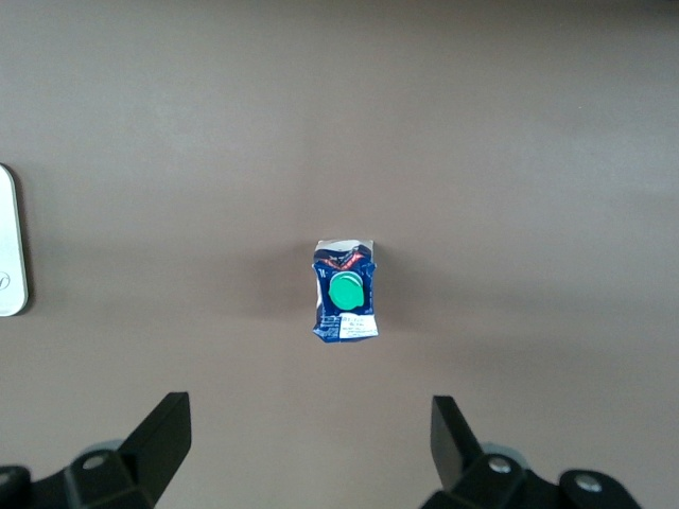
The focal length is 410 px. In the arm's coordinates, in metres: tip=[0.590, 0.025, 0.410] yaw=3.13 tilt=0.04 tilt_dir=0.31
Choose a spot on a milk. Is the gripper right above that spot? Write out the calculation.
Milk: pixel (346, 292)
Where the gripper would land: (337, 287)
Gap right in the picture ≈ 0.008 m
Gap up in the picture ≈ -0.004 m
Picture right, in the arm's axes = (cos(yaw), sin(yaw)) = (cos(3.13), sin(3.13)) = (-1.000, 0.012)
Picture up, in the arm's axes = (-sin(yaw), cos(yaw)) = (-0.012, -1.000)
Move = gap right × picture right + gap up × picture up = 0.008 × (-1.000, 0.012) + (-0.004) × (-0.012, -1.000) = (-0.008, 0.004) m
New position = tip + move = (0.590, 0.025) + (-0.008, 0.004) = (0.582, 0.029) m
Distance to move = √((-0.008)² + 0.004²) = 0.009 m
Lined up (within 0.02 m)? 0.009 < 0.02, so yes
